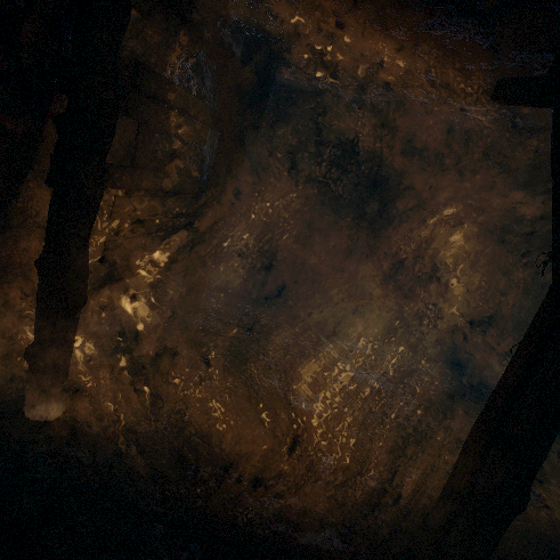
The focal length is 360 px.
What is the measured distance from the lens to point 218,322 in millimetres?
6628

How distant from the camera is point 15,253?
390 centimetres

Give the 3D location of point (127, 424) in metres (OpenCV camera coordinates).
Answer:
(-1.57, 1.50, 3.89)

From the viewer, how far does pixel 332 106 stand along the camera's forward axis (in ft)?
23.8

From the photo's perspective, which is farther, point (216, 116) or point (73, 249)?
point (216, 116)

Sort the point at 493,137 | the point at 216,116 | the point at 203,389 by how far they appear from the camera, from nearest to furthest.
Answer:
the point at 203,389 < the point at 216,116 < the point at 493,137

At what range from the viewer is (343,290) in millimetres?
7791

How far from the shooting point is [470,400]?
6.34 m

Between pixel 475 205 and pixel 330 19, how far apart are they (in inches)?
176

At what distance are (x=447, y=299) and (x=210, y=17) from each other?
6446mm

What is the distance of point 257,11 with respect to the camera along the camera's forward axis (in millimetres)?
4678

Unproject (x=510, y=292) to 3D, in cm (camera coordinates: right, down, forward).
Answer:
(450, 25, 680)

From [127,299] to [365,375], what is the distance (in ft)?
13.6

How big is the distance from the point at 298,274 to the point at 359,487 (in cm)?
481

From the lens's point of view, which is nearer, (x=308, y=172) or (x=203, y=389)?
(x=203, y=389)

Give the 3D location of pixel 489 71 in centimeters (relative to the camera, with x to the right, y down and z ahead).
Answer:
(222, -220, 373)

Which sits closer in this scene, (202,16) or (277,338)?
(202,16)

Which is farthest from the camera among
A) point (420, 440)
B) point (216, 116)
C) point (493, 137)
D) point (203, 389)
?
point (493, 137)

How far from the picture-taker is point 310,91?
726 cm

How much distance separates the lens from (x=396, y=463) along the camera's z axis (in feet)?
14.2

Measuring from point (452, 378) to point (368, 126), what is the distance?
541 centimetres

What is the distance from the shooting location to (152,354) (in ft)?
16.8

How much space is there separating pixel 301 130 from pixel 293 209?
1595 mm
